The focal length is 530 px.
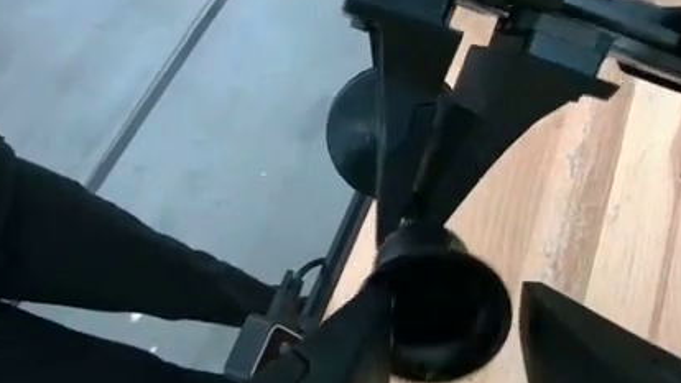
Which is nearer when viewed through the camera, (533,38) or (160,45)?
(533,38)

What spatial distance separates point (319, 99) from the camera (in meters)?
1.84

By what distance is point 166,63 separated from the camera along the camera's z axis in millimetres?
2364

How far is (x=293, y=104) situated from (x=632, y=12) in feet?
5.84

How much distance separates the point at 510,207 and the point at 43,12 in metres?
3.41

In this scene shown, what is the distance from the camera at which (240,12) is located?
7.728 ft

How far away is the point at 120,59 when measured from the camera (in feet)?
8.35

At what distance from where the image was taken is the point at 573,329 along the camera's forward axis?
77 millimetres

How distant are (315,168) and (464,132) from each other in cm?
153.1

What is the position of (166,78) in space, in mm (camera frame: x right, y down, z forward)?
(-710, -468, 2318)

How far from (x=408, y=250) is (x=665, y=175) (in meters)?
0.33

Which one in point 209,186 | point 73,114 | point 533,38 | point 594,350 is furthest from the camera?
point 73,114

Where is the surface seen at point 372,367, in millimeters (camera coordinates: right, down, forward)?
(5, 27, 80)

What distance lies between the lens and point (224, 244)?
5.490 feet

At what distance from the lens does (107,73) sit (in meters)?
2.53

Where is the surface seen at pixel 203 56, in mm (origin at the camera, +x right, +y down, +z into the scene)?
(-556, -553, 2289)

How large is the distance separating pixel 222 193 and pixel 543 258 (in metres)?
1.53

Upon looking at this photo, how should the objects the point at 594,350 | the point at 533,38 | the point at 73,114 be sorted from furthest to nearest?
the point at 73,114 → the point at 533,38 → the point at 594,350

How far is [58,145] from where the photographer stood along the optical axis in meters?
2.37

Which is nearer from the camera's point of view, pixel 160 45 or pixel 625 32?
pixel 625 32

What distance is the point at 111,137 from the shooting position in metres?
2.24

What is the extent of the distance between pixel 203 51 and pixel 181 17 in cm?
34.3
